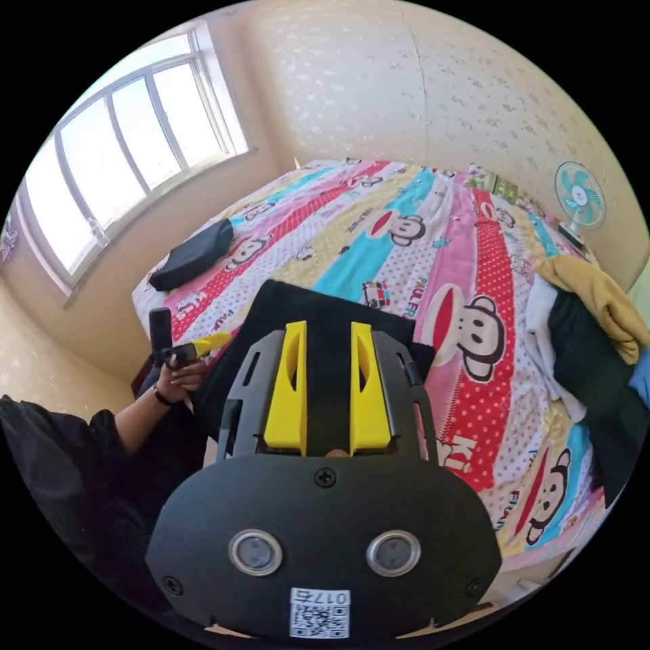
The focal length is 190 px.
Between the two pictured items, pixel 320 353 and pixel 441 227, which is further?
pixel 441 227

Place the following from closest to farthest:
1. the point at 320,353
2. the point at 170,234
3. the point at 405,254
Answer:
the point at 320,353
the point at 405,254
the point at 170,234

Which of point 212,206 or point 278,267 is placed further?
point 212,206

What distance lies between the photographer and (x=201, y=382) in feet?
0.982

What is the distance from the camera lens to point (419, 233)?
46.3 centimetres

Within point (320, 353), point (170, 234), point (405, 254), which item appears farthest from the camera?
point (170, 234)

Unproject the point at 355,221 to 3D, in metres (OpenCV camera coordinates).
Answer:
(0.092, -0.338, 0.526)

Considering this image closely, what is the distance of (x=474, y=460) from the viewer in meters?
0.171

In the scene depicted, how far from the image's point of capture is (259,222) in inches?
26.36

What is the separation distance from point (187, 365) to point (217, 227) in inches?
23.78

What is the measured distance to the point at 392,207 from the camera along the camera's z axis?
1.841 ft

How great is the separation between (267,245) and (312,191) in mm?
474

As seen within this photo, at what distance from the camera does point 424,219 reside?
1.656 feet

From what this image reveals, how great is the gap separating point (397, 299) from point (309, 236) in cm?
32.9

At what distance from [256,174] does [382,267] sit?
1.611 meters

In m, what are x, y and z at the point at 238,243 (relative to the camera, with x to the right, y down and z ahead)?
(-0.312, -0.315, 0.598)

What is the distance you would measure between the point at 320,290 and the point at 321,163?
4.605 ft

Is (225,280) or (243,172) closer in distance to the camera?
(225,280)

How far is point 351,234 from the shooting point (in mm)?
490

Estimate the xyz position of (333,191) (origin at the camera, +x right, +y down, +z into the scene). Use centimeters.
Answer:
(3.6, -62.7, 72.1)

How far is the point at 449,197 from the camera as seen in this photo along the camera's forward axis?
609 mm

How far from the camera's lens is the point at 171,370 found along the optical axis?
0.865ft

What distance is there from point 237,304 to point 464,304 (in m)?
0.494
